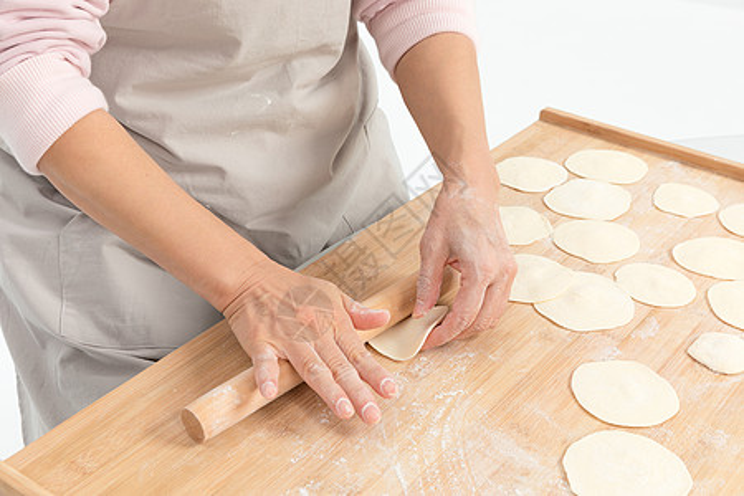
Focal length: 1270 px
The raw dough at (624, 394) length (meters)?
Around 0.096 meters, longest side.

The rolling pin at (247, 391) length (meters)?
Around 0.254 meters, longest side.

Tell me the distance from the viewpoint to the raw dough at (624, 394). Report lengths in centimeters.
It's about 109.7 centimeters away.

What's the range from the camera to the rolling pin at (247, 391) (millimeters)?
It's 1052 millimeters away.

